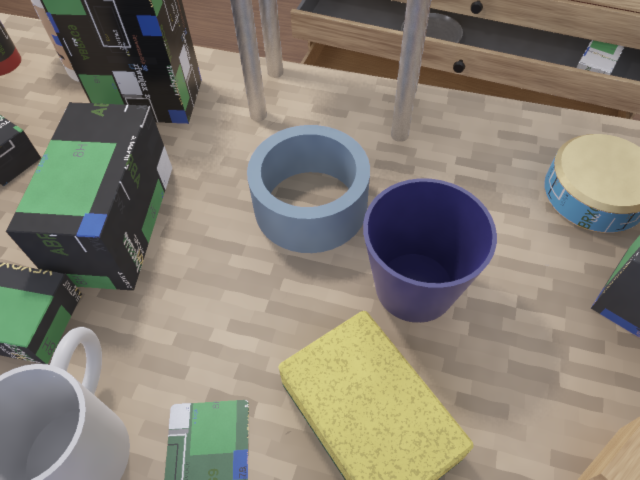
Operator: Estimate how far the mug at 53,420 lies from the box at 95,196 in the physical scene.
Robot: 15.6 centimeters
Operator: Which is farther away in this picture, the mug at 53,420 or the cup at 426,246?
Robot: The cup
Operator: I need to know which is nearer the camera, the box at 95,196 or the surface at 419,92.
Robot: The box at 95,196
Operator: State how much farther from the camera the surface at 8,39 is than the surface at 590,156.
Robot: 11.5 centimeters
